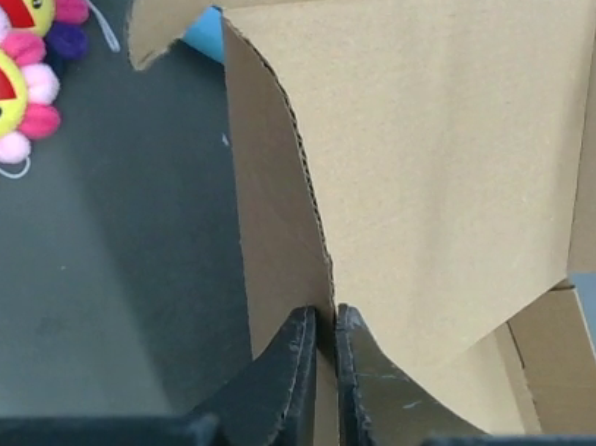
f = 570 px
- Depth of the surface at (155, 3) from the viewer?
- 5 inches
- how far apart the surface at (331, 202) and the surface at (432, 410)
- 5 inches
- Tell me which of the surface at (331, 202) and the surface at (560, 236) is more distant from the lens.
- the surface at (560, 236)
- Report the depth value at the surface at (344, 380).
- 4 inches
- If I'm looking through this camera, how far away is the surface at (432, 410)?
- 3 inches
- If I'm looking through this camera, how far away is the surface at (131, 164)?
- 11 inches
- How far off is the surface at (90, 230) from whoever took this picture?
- 11 inches
